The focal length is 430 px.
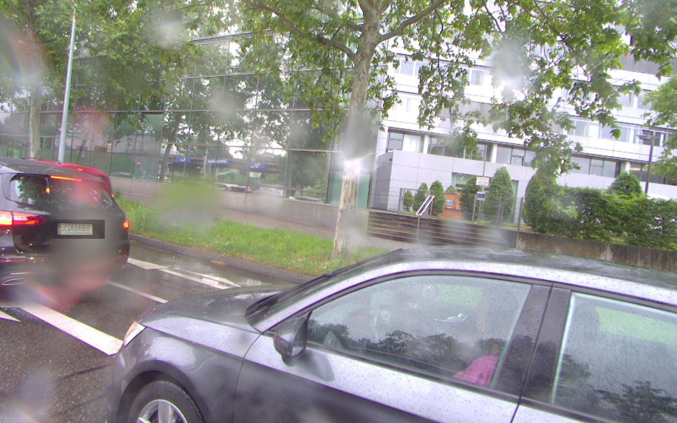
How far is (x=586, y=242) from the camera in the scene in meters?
15.4

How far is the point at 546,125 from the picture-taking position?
8826 millimetres

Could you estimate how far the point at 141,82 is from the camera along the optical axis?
56.7 feet

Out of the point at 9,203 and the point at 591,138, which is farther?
the point at 591,138

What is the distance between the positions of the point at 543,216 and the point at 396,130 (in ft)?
96.4

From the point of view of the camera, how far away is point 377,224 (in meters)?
19.8

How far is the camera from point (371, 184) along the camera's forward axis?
1948 cm

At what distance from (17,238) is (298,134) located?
25579mm

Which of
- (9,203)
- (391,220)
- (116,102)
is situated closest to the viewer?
(9,203)

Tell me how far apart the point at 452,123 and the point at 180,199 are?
1855 cm

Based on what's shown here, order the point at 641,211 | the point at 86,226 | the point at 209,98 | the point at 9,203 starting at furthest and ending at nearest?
the point at 209,98 → the point at 641,211 → the point at 86,226 → the point at 9,203

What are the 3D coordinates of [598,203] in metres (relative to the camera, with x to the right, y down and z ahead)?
(9.13, -0.27, 15.39)

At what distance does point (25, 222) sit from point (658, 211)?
17.3 m

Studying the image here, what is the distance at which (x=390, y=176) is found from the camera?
38025 mm

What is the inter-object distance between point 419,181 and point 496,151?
12660 mm

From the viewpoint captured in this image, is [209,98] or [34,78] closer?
[34,78]

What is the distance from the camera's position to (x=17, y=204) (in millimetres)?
4335

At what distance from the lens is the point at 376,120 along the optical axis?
13468 mm

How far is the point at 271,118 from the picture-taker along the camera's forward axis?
28.0 meters

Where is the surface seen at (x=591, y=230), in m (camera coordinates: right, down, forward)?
(8.98, 0.65, 15.54)

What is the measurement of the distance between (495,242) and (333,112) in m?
9.02

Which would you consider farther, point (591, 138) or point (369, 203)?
point (591, 138)

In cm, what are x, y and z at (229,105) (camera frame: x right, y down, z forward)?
(-770, -720, 2966)
